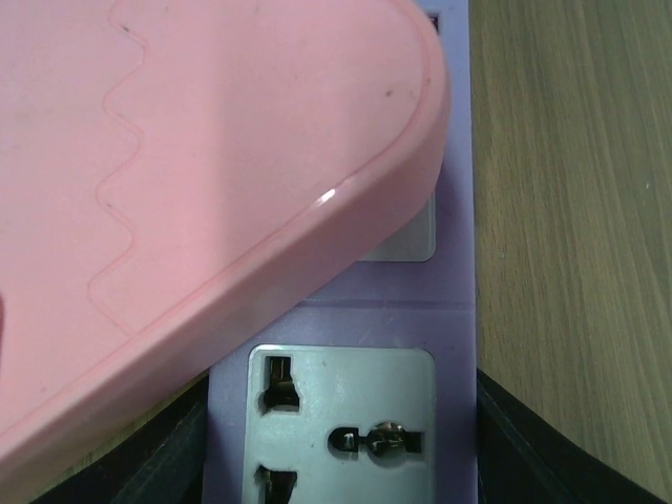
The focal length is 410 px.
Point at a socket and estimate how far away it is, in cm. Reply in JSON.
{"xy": [355, 441], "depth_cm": 7.4}
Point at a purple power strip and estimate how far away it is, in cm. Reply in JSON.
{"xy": [381, 305], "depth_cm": 7.7}
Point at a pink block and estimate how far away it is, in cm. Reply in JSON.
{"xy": [208, 154], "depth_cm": 5.2}
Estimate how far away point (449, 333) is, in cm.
7.5
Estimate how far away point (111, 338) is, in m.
0.049
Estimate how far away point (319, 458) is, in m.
0.073
